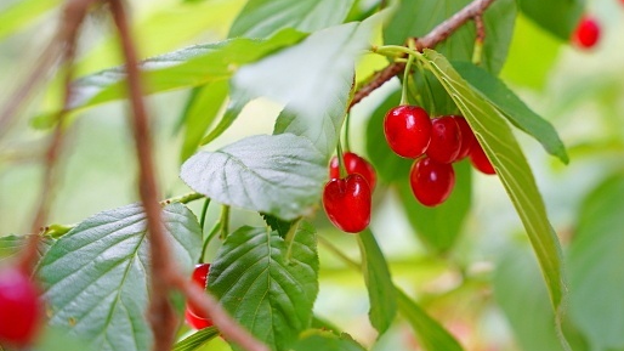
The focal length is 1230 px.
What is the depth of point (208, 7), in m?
0.553
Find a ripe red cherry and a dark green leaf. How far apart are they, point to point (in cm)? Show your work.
Ripe red cherry: at (189, 306), depth: about 38.3 cm
Dark green leaf: at (509, 171), depth: about 36.9 cm
Offset in the image plane: about 10.6 cm
Depth offset = 38.3 - 36.9 = 1.4 cm
Total distance = sqrt(offset in the image plane^2 + depth offset^2) = sqrt(10.6^2 + 1.4^2) = 10.7 cm
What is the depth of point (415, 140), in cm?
38.2
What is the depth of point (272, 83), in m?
0.306
